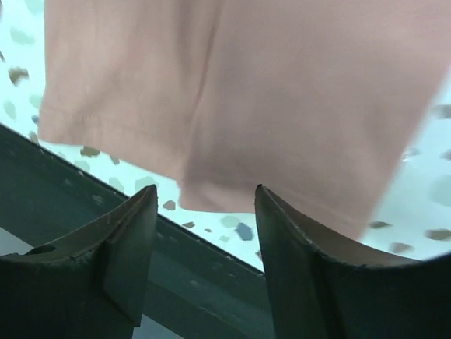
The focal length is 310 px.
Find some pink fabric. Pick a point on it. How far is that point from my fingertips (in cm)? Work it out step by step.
Where the fingertips would meet: pixel (205, 193), depth ≈ 14.9 cm
Pink fabric: pixel (225, 78), depth ≈ 17.6 cm
Forward = object depth - fingertip depth = 17.6 - 14.9 = 2.7 cm
Right of the fingertips ≈ 1.1 cm
Down from the fingertips ≈ -6.3 cm
Distance = √(forward² + right² + down²) = √(2.7² + 1.1² + (-6.3)²) = 6.9 cm
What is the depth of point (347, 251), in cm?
7.4
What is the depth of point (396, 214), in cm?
17.9
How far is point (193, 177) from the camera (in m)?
0.207
